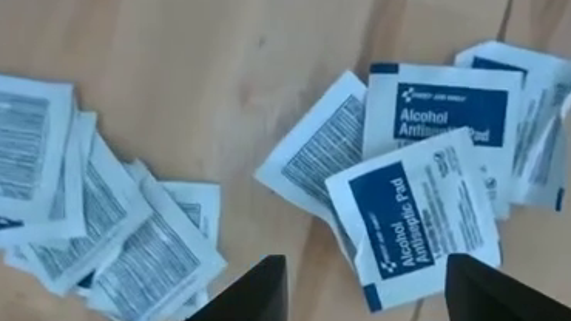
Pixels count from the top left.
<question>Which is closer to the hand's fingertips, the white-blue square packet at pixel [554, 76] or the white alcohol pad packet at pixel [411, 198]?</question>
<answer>closer: the white alcohol pad packet</answer>
